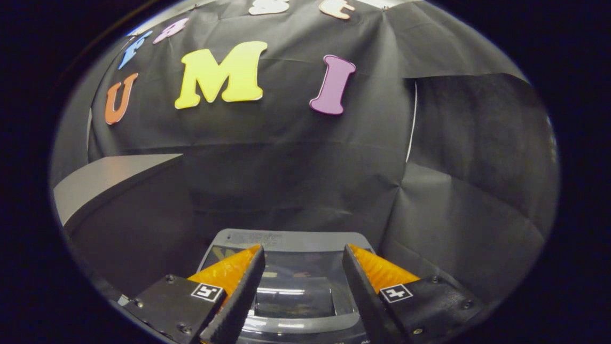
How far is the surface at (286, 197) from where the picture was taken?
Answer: Looks like 73.8 cm.
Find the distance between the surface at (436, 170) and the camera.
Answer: Somewhere near 48.0 cm.
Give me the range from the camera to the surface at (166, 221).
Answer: The surface at (166, 221) sits about 21.8 cm away.
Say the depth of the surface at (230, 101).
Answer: Close to 52.6 cm.
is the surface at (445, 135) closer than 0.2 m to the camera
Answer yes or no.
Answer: No.
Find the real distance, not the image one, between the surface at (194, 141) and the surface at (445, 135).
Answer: About 92.3 cm.
